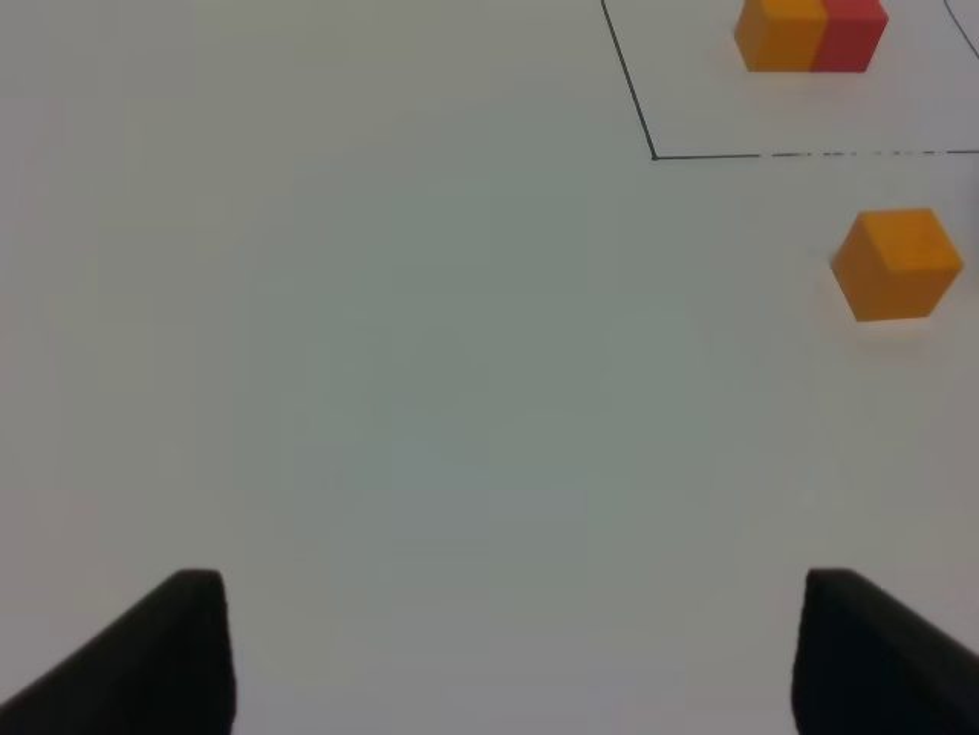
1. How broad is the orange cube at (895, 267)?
2.0 inches
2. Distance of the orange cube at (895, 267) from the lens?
14.5 inches
